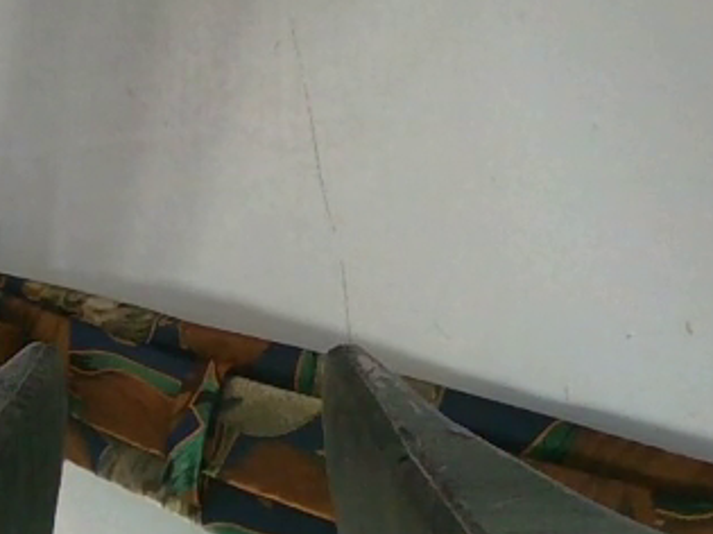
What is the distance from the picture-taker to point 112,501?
0.325 meters

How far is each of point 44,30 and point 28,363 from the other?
9.68 inches

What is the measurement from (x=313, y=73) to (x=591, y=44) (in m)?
0.080

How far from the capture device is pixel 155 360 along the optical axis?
0.987 feet

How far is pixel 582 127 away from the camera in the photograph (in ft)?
0.841

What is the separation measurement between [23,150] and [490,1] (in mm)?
178

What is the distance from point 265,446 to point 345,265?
57 mm

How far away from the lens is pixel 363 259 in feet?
0.929

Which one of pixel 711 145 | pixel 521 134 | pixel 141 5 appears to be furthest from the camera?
pixel 141 5

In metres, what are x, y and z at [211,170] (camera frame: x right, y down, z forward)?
(-0.047, -0.031, 0.308)

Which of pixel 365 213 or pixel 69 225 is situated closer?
pixel 365 213

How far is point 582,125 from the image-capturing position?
0.841ft

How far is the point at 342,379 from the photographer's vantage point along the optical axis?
0.135 m

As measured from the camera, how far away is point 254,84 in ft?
0.986

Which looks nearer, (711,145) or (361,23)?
(711,145)

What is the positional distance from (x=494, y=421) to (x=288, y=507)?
0.209 ft

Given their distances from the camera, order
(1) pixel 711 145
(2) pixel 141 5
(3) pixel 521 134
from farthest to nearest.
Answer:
(2) pixel 141 5, (3) pixel 521 134, (1) pixel 711 145

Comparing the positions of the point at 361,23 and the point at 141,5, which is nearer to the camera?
the point at 361,23

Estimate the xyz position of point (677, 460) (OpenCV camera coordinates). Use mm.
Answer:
(73, 45, 243)

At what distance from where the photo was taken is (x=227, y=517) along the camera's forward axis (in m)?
0.288

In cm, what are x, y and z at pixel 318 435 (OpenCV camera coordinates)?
(-1.2, 4.7, 27.5)

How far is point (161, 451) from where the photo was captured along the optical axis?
0.976ft

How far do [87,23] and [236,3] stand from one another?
64 millimetres
